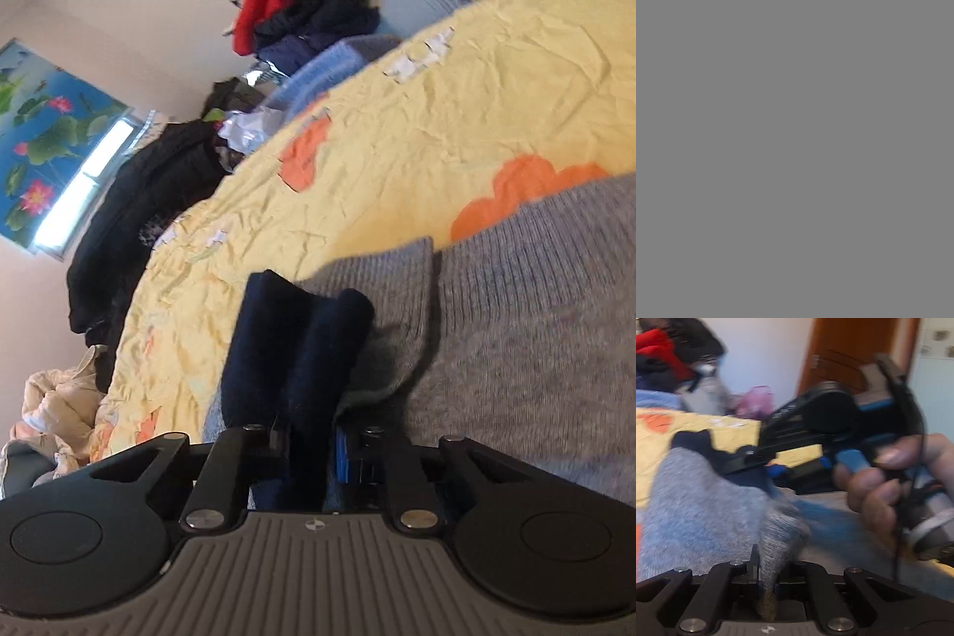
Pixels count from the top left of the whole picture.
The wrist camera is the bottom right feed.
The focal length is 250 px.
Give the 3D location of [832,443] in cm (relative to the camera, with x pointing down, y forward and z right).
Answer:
(-2.9, 21.6, 3.3)

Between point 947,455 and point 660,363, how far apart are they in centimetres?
172.6

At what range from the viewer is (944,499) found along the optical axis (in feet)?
0.51

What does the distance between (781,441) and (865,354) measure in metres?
2.58

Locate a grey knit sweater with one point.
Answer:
(696, 508)

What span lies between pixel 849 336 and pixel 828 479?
250.5 centimetres

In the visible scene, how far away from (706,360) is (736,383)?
19.03 inches

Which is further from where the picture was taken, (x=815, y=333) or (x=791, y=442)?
(x=815, y=333)

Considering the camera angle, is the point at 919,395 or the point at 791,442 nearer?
the point at 791,442

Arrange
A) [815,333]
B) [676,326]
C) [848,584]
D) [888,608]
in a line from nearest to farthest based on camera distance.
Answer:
[888,608]
[848,584]
[676,326]
[815,333]

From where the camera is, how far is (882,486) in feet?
0.58

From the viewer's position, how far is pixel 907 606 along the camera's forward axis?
6.3 centimetres

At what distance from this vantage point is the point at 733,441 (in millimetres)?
498

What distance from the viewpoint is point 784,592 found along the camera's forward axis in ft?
0.31

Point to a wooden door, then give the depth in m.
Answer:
[854, 334], 2.228 m

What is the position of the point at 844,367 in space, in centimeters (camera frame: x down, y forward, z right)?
(-110.1, 235.7, 52.3)

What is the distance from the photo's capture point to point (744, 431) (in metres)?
0.58

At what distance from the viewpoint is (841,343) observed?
2246 millimetres

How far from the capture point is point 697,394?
1690mm
